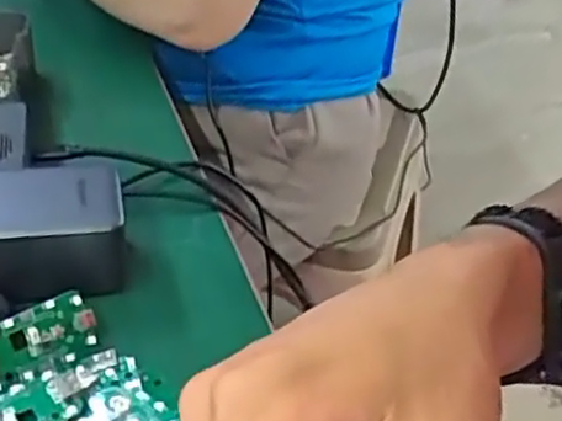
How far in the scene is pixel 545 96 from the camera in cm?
194.8

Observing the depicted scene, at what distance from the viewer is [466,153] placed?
1.806 meters

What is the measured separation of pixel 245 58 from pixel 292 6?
0.058 meters

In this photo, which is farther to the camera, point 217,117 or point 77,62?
point 217,117

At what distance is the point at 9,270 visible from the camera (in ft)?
1.347

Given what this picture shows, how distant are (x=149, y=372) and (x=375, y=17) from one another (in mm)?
461

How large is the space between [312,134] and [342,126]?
46 mm

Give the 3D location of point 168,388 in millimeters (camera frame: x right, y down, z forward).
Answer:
(-53, 84, 381)

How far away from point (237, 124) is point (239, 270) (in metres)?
0.282

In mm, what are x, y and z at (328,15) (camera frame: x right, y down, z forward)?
(41, -169, 705)

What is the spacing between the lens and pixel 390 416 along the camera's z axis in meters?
0.202

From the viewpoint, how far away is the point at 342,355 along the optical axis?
0.207 metres

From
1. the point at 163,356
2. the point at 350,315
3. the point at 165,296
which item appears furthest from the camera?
the point at 165,296

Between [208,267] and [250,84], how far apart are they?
287 mm

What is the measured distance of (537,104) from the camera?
6.329ft

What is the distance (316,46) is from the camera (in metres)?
0.707

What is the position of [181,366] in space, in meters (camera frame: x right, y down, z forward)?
(-0.048, 0.076, 0.393)

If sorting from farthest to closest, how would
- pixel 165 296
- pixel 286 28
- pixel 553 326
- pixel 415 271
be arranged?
1. pixel 286 28
2. pixel 165 296
3. pixel 553 326
4. pixel 415 271

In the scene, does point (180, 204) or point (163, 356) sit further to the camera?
point (180, 204)

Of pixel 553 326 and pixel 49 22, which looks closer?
pixel 553 326

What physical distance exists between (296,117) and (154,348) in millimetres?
367

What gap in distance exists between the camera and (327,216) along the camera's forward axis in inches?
31.18

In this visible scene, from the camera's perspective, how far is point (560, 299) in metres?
0.310
